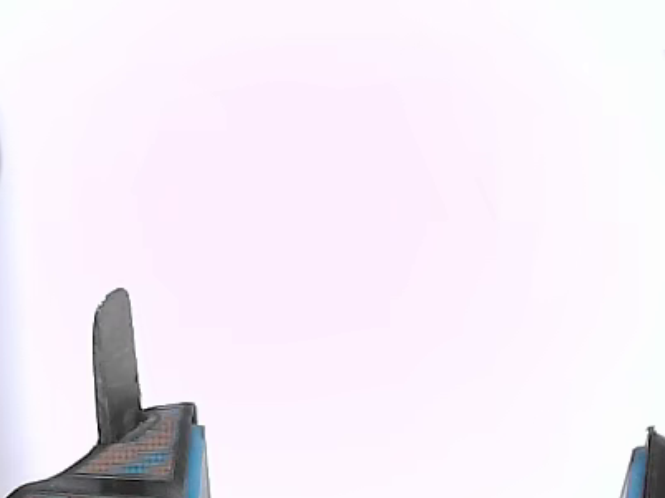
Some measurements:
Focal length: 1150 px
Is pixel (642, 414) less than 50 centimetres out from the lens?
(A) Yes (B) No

A

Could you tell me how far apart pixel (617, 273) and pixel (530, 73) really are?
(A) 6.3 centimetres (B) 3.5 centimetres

A

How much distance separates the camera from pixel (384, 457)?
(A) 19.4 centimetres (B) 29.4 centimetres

B

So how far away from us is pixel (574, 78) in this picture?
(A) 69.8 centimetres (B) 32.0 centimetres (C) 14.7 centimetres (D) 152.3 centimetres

B

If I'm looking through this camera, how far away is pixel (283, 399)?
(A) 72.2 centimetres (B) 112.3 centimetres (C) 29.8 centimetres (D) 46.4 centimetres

C

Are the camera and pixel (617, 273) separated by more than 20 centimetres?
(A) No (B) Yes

B

